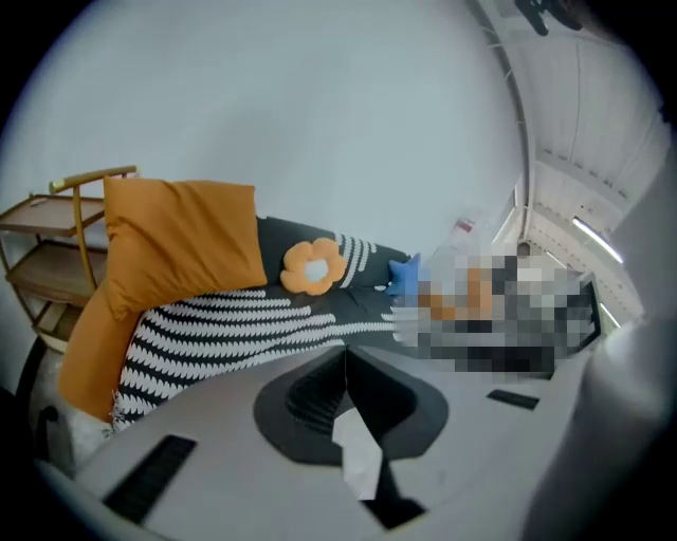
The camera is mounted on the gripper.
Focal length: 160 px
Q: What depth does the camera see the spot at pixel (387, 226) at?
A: about 877 mm
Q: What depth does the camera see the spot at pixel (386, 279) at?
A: about 1091 mm
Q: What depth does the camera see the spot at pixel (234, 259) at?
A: about 477 mm
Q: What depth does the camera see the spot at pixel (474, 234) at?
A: about 1092 mm
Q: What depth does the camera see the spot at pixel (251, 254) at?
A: about 541 mm
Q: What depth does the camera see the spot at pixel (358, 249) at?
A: about 890 mm
